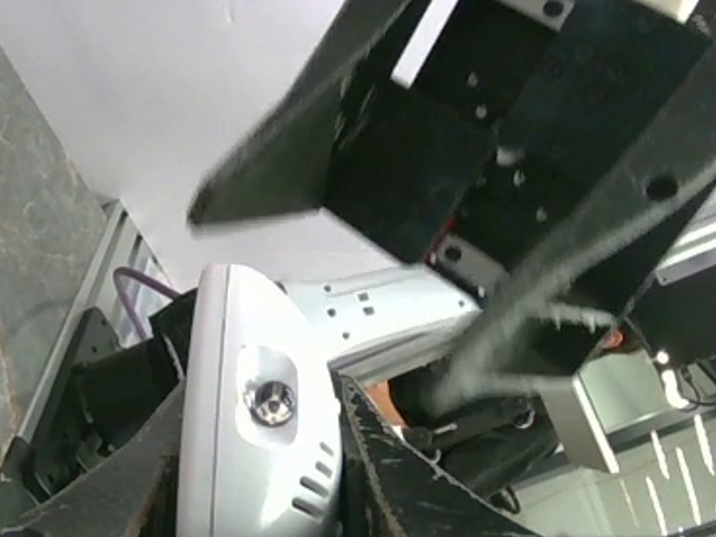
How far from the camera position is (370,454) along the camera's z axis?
0.104 meters

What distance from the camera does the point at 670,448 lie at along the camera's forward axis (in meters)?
4.316

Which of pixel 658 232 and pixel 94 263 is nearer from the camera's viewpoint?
pixel 658 232

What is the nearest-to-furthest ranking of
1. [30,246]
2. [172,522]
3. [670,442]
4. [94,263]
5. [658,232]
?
1. [172,522]
2. [658,232]
3. [30,246]
4. [94,263]
5. [670,442]

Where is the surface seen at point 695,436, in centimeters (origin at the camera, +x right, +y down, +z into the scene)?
(183.2, 92.4, 432.0)

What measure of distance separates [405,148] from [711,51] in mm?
90

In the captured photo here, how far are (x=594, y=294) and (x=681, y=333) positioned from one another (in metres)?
0.851

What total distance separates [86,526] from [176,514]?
1.5cm

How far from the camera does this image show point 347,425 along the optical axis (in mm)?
117

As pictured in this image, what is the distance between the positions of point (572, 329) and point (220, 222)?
0.348ft

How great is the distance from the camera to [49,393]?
47.3 centimetres

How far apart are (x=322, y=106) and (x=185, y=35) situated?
52.1 centimetres

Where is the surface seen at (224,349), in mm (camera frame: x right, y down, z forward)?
(-16, 9, 88)

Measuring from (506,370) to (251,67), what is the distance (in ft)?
1.874

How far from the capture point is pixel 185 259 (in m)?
0.807

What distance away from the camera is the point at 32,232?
549mm

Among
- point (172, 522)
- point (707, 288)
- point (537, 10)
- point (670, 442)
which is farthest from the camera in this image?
point (670, 442)

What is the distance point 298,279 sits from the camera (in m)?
0.845

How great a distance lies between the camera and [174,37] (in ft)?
2.268

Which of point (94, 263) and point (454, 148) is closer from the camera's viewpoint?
point (454, 148)

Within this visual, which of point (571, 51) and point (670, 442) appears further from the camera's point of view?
point (670, 442)

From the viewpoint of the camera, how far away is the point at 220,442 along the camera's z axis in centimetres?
8.3

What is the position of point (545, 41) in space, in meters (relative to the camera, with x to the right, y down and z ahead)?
(0.057, -0.070, 0.245)
